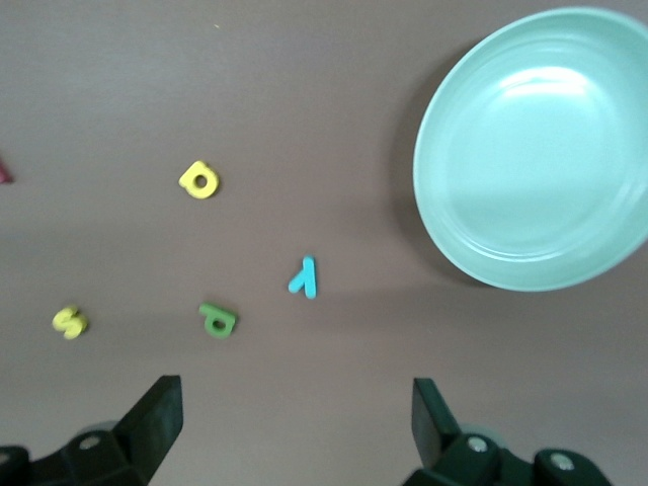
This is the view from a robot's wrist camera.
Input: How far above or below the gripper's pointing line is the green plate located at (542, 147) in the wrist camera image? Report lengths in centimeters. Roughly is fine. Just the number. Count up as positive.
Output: 12
